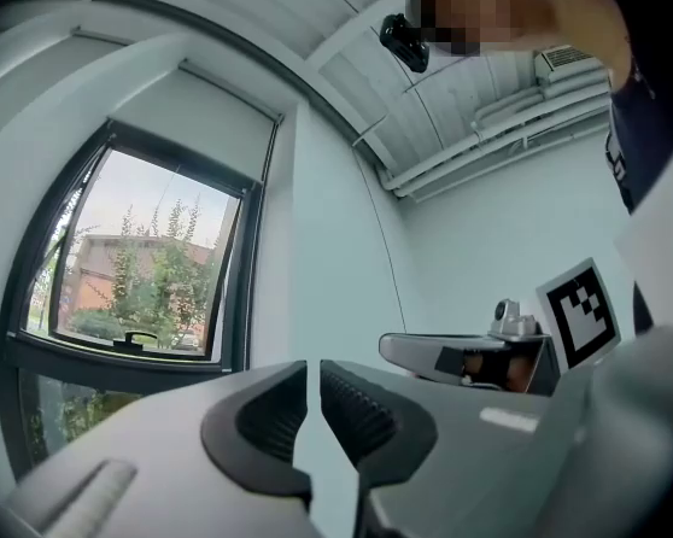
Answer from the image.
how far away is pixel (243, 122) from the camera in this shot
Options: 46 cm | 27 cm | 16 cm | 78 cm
78 cm
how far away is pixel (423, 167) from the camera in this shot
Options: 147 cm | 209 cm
147 cm
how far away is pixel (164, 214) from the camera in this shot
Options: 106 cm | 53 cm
53 cm
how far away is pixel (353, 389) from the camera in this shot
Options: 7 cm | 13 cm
7 cm
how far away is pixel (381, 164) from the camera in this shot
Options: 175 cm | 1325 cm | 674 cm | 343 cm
175 cm
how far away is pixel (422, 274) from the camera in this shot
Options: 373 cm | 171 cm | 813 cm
171 cm
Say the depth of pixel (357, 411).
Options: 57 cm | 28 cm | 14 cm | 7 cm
7 cm
